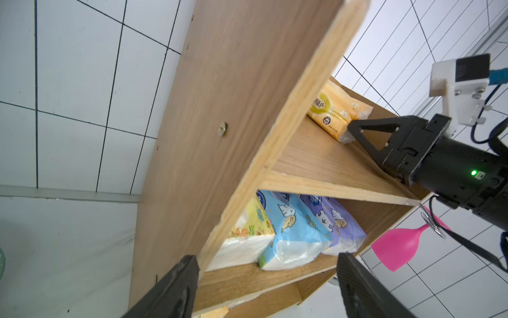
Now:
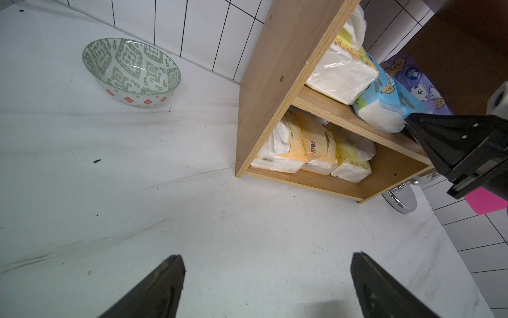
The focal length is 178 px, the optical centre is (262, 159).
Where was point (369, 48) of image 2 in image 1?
hidden
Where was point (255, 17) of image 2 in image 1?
[145, 135]
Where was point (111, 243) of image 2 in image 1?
out of view
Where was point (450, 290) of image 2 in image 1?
out of view
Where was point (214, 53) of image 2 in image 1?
[97, 174]
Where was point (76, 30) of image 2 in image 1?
out of view
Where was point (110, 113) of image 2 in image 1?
out of view
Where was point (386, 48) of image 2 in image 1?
hidden
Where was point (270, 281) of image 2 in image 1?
out of view
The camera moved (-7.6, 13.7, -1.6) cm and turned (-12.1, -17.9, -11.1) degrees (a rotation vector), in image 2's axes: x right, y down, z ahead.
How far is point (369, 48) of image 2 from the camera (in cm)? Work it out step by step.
Match in image 1: hidden, so can't triangulate
Estimated depth ≈ 44.5 cm
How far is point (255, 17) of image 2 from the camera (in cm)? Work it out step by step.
Match in image 1: (145, 135)
Lens distortion: small, but non-square pixels can throw off triangulation
Estimated depth ≈ 38.5 cm
